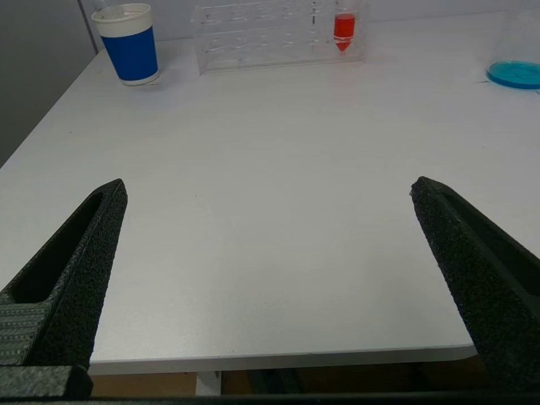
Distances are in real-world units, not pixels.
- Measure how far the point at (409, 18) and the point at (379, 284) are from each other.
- That's roughly 23 in.
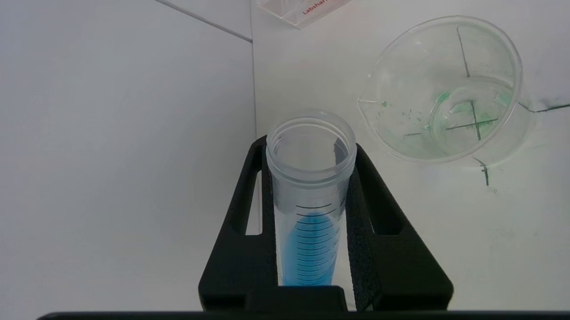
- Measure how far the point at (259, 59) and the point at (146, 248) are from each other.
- That's roughly 12 in.
